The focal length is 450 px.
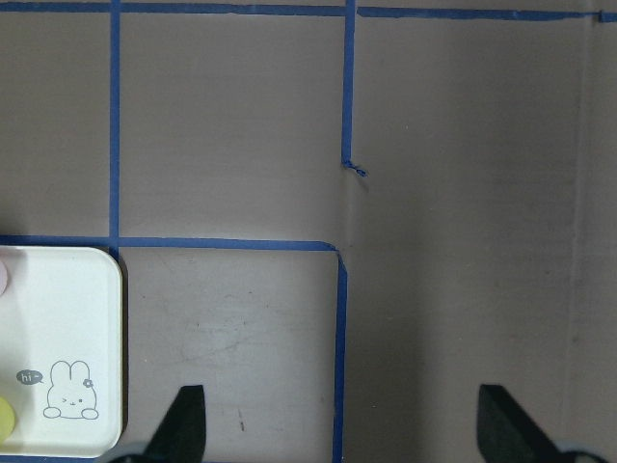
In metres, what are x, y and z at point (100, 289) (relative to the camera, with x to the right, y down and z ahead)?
(-0.222, 0.059, 0.472)

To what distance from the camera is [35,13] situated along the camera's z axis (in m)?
0.460

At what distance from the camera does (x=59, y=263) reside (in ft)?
1.542

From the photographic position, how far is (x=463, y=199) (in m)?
0.465

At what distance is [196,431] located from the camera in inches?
5.29

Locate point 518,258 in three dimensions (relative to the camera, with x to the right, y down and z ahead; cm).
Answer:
(21.6, 2.7, 46.7)

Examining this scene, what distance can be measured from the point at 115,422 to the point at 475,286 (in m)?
0.409

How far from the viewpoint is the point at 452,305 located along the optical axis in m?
0.470

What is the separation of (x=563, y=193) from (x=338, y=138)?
24.0 cm

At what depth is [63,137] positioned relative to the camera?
1.530ft

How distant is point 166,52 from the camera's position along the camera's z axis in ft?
1.511

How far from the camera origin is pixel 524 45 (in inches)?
17.96

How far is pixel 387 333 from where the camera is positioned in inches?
18.60

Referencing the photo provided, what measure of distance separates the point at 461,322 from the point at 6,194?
1.634ft

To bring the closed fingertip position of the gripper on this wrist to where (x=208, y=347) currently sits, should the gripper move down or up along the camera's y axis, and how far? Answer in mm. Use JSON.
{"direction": "down", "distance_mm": 64}

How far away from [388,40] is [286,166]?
165 mm

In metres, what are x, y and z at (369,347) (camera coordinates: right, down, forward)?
(0.062, 0.121, 0.473)

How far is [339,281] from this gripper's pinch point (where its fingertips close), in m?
0.311

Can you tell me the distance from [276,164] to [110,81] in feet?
0.629

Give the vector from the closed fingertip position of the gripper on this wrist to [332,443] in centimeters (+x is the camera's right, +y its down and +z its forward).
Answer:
(1.0, 16.7, 31.9)

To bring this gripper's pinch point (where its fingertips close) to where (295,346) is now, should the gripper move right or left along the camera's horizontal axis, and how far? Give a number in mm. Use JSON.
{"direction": "left", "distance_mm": 29}

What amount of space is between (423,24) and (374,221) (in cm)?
20.7
